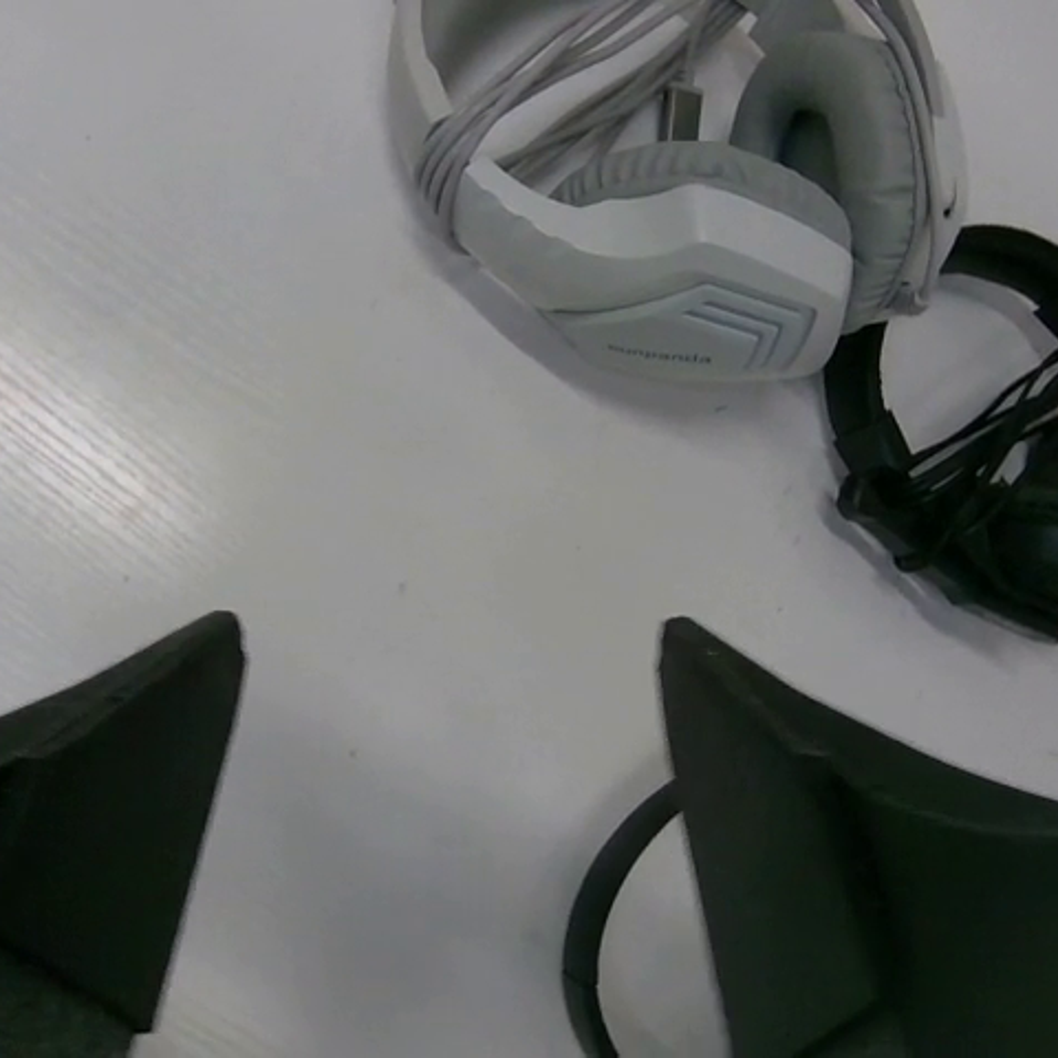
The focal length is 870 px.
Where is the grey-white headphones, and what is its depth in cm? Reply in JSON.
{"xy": [688, 258], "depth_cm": 27.4}
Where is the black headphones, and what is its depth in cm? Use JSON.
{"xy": [1056, 552], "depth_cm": 34.2}
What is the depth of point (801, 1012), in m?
0.083
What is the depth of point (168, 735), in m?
0.114
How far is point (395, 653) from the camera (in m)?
0.319
